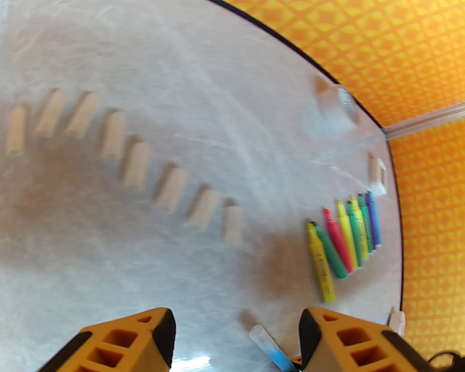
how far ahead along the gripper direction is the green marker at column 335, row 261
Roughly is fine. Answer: 17 cm
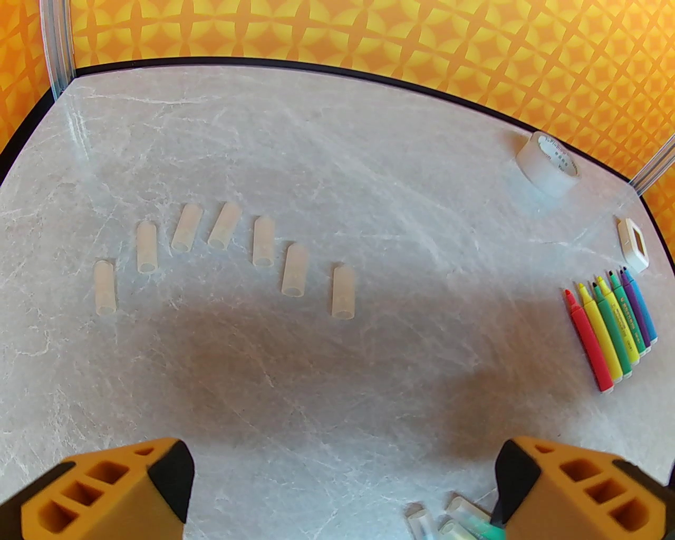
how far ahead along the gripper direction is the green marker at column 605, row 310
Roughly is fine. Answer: 19 cm
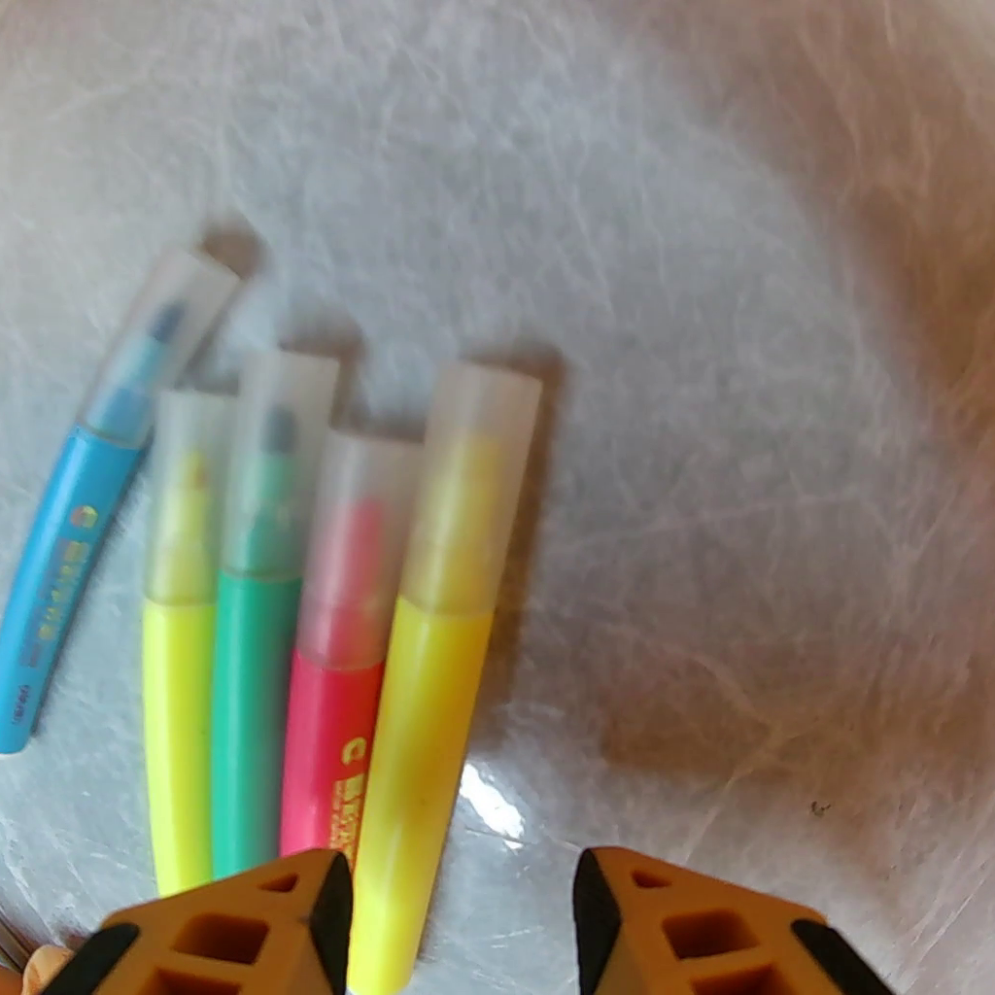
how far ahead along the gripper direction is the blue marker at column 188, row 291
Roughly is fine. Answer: 5 cm
